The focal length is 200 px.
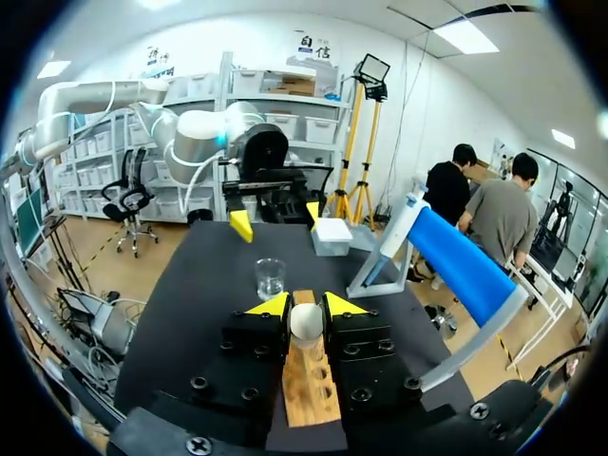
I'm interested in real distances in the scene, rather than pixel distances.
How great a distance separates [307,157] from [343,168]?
551 mm

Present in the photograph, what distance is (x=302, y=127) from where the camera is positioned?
1811mm

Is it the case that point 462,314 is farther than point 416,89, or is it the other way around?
point 416,89

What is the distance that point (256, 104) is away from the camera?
1.819 m

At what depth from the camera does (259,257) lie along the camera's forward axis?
21.99 inches

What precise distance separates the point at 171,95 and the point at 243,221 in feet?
6.533

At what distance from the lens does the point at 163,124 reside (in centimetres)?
38.6

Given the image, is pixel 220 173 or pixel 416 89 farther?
pixel 416 89

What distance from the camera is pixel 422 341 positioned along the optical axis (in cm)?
33.7

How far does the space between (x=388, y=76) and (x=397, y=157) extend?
1.089 meters

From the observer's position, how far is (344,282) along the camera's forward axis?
19.93 inches

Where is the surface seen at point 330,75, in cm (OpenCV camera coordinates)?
(24.9, -165.9, 181.1)

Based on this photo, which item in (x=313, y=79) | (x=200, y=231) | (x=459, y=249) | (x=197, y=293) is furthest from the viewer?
(x=313, y=79)

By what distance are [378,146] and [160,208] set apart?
2.689 meters

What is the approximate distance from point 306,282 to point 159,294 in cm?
38.1

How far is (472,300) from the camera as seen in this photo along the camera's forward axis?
7.00 inches

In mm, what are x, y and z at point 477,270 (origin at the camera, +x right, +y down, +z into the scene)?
(220, 62, 186)

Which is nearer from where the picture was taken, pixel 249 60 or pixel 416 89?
pixel 249 60

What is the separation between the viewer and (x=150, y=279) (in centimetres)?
120.7

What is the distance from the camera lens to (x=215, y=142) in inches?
14.18

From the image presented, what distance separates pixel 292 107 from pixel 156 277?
2.085 m

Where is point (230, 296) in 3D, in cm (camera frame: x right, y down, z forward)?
(-17.9, 17.1, 41.7)

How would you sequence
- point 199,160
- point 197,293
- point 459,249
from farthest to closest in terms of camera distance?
point 197,293
point 199,160
point 459,249
